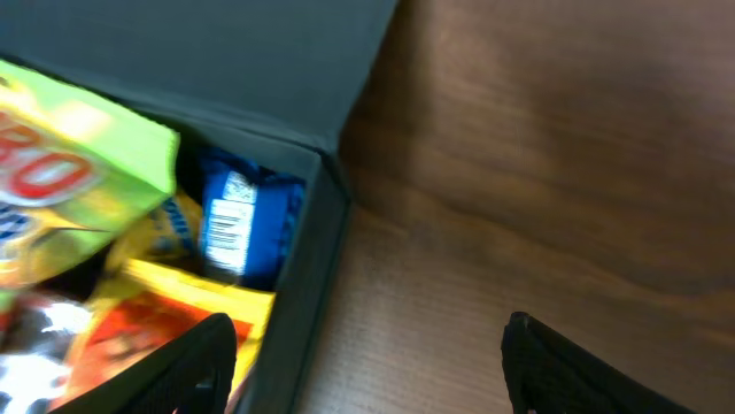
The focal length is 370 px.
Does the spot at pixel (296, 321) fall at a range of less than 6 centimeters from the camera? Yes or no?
No

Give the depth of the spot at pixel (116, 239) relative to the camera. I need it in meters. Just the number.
0.130

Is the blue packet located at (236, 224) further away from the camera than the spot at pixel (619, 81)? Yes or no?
No

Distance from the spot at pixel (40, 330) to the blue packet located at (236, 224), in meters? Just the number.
0.068

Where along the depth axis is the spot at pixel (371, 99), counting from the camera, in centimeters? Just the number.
19.6

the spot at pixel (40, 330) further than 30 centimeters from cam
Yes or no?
No

